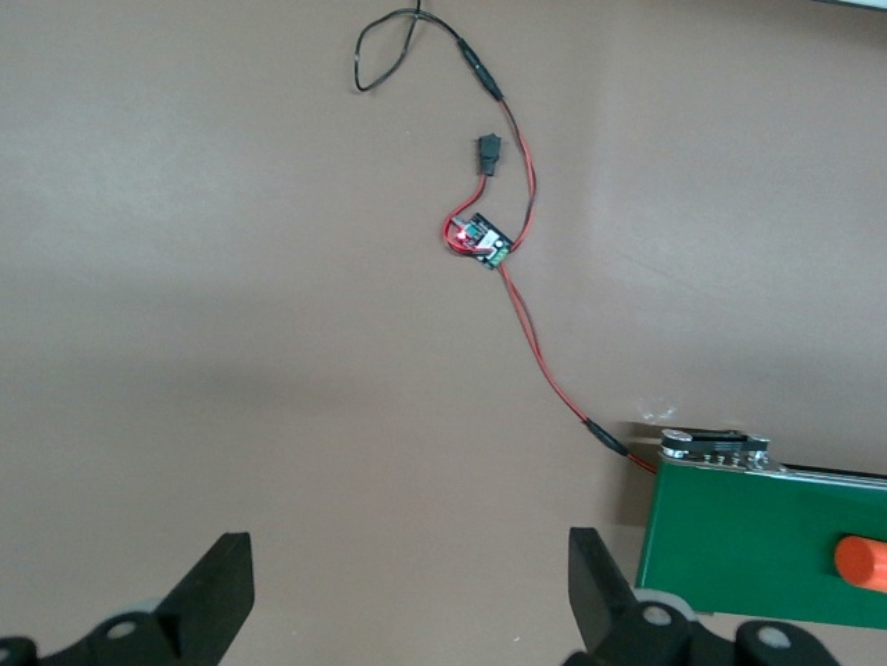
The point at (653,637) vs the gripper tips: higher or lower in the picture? Lower.
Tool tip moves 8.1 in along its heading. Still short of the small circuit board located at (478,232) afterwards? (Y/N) Y.
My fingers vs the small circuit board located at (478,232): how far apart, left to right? Right 4.0 cm.
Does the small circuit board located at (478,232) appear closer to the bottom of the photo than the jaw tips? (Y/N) N.
